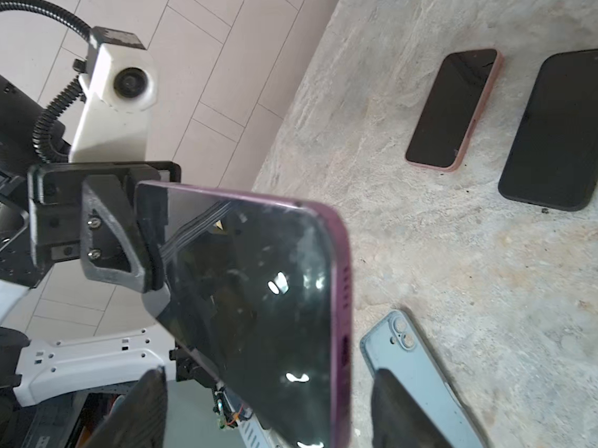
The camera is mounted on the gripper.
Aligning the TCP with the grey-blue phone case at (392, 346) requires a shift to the right.
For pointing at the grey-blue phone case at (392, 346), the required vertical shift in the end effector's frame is down.
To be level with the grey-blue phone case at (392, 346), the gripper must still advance 22.7 cm.
